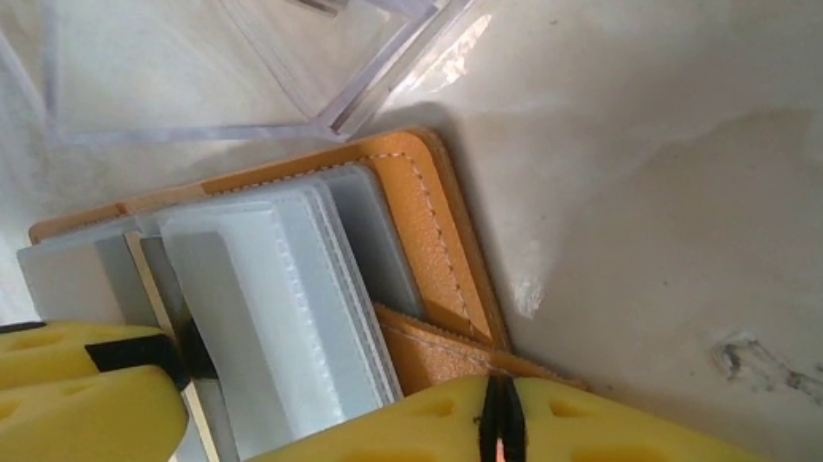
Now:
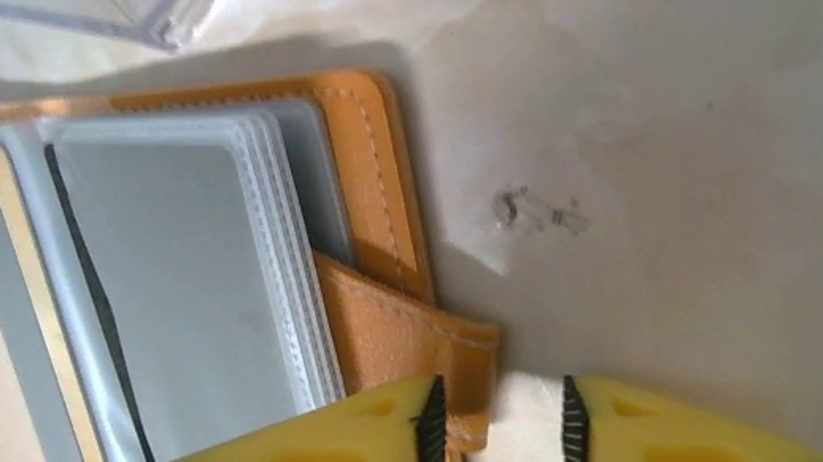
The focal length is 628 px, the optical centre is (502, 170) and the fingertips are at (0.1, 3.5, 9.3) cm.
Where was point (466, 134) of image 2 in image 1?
[684, 270]
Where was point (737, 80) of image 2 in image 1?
out of view
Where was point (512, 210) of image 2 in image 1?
[734, 362]
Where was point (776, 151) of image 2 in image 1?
out of view
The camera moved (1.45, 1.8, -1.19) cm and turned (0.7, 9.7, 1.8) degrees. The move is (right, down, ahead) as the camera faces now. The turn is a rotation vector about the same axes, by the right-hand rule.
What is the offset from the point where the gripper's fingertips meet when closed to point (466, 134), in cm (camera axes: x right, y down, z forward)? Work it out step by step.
Match in image 1: (684, 270)
Lens distortion: small
With the camera's turn undone = (684, 270) rotated by (-0.7, -9.7, -1.8) degrees = (576, 270)
Shift in y = 270 − 134 = 136 px
Pixels from centre = 270 − 170 = 100 px
Depth = (focal length × move down − pixels from centre × move ahead) / shift = (628 × 1.8 − 100 × (-1.19)) / 136 = (1130.4 − (-119)) / 136 = 1249.4 / 136 = 9.2 cm
Right of the camera = (x − centre x) × depth / focal length = (466 − 502) × 9.2 / 628 = -0.5 cm
Down from the camera = (y − centre y) × depth / focal length = (134 − 170) × 9.2 / 628 = -0.5 cm
Offset = (right, down, depth) − fingertips = (-0.5, -0.5, 9.2) − (0.1, 3.5, 9.3) = (-0.6, -4.0, -0.1) cm
If I closed now, would that point be between the fingertips? no
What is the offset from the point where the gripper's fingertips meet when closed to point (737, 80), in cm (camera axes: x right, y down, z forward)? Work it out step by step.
Match in image 1: out of view, so can't triangulate
Depth ≈ 7.4 cm
Right of the camera = (x − centre x) × depth / focal length = (737 − 502) × 7.4 / 628 = 2.8 cm
Down from the camera = (y − centre y) × depth / focal length = (80 − 170) × 7.4 / 628 = -1.1 cm
Offset = (right, down, depth) − fingertips = (2.8, -1.1, 7.4) − (0.1, 3.5, 9.3) = (2.7, -4.6, -1.9) cm
If I closed now, would that point be between the fingertips? no
